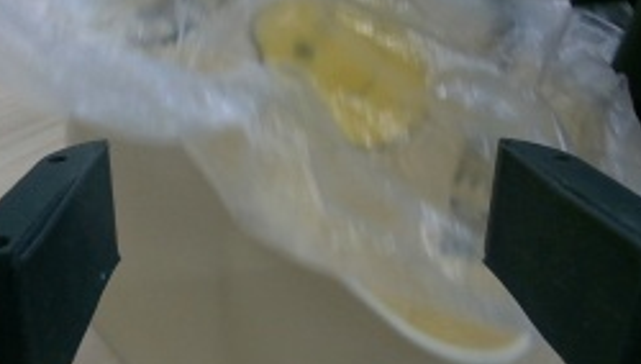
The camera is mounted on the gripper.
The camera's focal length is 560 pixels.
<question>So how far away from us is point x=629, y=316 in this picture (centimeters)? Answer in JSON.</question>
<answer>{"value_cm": 7.5}</answer>
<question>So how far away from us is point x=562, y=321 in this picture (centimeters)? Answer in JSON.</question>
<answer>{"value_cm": 8.8}</answer>
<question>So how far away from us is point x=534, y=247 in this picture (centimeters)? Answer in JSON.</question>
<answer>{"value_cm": 9.3}</answer>
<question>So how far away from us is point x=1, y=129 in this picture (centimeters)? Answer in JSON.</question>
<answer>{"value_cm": 28.3}</answer>
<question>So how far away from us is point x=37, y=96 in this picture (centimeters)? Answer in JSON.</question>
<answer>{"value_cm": 30.6}</answer>
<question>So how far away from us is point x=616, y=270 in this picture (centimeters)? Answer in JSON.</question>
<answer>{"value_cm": 7.6}</answer>
